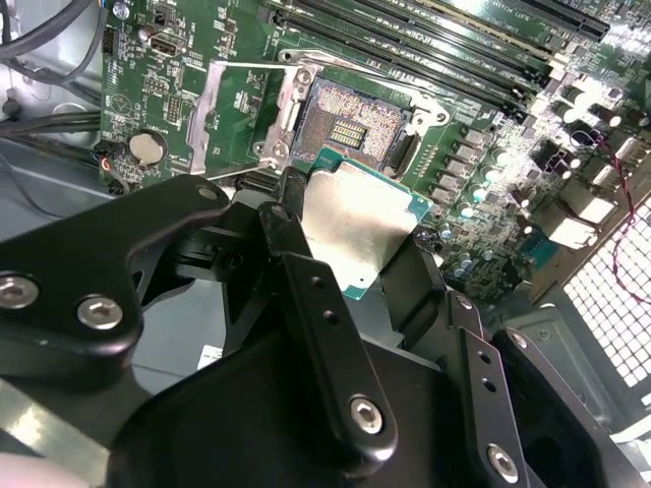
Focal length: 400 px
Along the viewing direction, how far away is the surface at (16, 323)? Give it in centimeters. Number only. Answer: 5
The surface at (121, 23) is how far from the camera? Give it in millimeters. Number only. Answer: 211
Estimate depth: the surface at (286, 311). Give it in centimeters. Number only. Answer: 8
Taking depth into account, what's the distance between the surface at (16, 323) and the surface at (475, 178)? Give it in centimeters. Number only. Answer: 25
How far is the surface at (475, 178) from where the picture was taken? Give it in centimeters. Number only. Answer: 26
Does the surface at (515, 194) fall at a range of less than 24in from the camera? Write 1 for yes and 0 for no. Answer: 1
